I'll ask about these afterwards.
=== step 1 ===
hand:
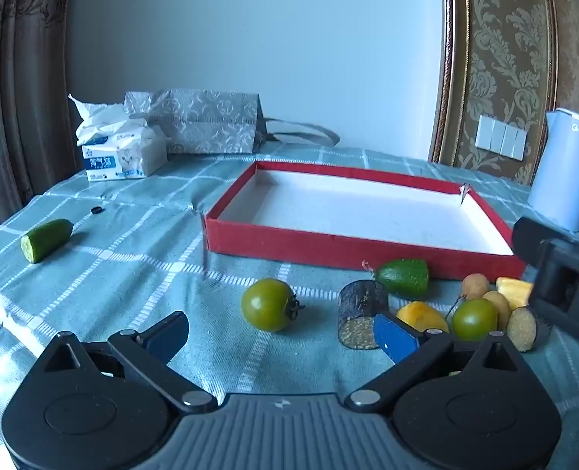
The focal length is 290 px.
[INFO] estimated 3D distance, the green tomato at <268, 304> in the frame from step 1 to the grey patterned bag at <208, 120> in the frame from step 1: 0.450 m
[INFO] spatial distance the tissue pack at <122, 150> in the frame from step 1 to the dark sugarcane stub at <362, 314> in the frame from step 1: 0.428 m
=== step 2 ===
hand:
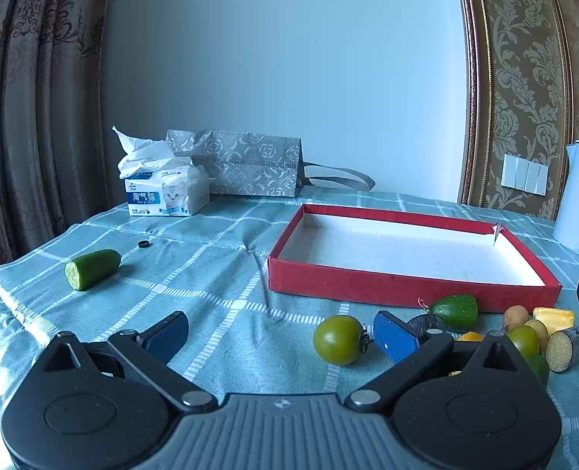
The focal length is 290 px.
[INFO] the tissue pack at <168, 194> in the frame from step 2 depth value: 0.444 m
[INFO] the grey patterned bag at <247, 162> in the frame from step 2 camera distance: 0.551 m
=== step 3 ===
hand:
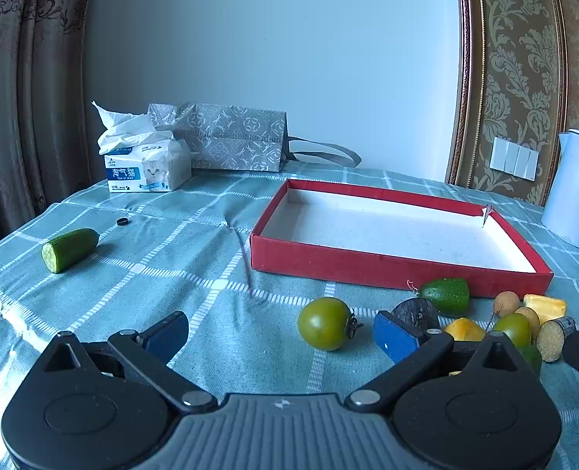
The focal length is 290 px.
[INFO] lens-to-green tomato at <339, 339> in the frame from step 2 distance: 0.172 m
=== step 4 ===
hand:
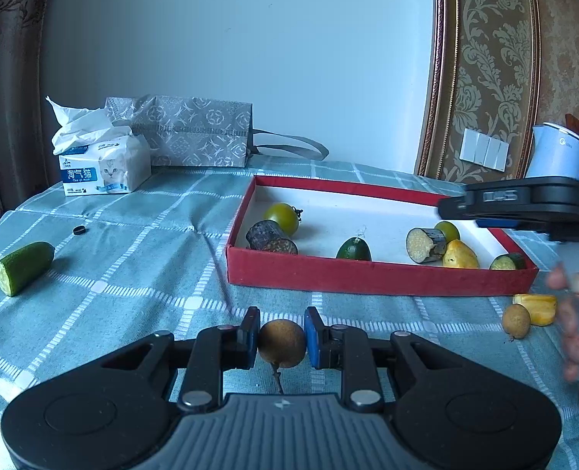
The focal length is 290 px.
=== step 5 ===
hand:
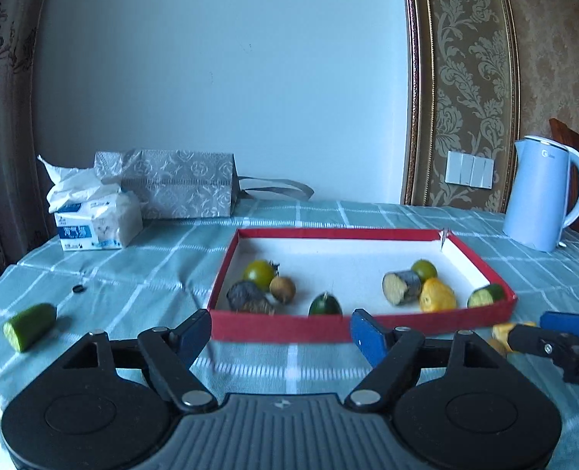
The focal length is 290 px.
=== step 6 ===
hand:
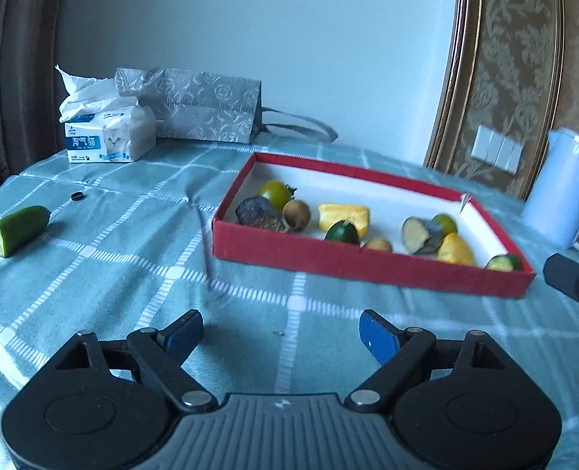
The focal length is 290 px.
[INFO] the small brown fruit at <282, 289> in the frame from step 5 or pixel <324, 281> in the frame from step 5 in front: The small brown fruit at <282, 289> in the frame from step 5
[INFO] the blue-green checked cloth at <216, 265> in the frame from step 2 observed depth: 0.308 m
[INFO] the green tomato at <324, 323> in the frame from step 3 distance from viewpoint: 0.166 m
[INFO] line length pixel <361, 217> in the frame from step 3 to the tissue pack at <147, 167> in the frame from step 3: 0.332 m
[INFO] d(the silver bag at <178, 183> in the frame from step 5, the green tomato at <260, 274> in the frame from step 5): 0.303 m
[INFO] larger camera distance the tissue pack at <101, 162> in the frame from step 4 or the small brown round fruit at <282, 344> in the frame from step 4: The tissue pack
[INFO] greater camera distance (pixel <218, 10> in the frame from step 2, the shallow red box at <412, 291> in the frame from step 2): Pixel <218, 10> in the frame from step 2
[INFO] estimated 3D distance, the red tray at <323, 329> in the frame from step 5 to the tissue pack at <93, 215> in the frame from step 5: 0.367 m
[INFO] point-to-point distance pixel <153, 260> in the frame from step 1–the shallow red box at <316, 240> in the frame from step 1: 0.146 m
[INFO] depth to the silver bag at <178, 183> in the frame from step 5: 0.498 m
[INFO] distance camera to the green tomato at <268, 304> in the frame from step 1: 0.169 m
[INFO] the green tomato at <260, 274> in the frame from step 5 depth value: 0.291 m
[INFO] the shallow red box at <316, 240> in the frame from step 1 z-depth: 0.229 m
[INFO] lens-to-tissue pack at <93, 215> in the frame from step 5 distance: 0.361 m
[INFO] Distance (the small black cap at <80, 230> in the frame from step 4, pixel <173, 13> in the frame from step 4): 0.712 m
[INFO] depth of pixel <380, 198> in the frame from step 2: 0.597 m
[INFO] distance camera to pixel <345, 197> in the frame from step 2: 0.586 m
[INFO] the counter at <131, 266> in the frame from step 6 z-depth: 0.192 m
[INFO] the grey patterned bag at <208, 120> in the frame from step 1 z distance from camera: 0.505 m
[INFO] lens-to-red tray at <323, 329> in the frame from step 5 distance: 0.223 m
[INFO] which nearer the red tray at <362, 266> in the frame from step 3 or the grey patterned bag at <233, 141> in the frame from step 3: The red tray
